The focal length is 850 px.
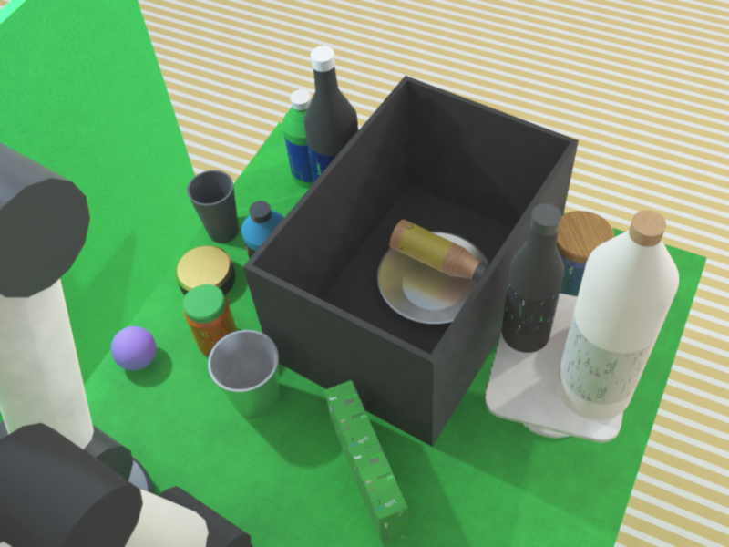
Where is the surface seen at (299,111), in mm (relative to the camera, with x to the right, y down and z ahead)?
(-97, -240, 1266)

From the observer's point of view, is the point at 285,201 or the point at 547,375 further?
the point at 285,201

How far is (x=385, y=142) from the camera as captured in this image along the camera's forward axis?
1.21 m

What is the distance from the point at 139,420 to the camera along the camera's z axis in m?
1.15

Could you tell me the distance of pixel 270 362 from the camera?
44.47 inches

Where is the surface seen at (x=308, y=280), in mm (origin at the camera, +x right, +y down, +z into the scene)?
(-77, 9, 1177)

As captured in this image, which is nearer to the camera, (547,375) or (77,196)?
(77,196)

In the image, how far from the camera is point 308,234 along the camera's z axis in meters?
1.12

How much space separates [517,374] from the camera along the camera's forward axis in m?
1.03

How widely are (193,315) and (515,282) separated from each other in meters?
0.43

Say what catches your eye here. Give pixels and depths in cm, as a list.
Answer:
- box (368, 463): 99.8 cm
- cup (219, 212): 125.0 cm
- jar (208, 316): 111.6 cm
- bottle (534, 283): 93.5 cm

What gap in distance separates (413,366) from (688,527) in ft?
4.12

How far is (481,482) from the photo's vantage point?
1.07 metres

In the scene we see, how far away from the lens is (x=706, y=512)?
1.93 meters

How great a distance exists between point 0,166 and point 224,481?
0.56 meters

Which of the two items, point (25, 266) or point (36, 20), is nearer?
point (25, 266)

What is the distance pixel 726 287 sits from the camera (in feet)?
7.47

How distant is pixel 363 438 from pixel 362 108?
1.89m
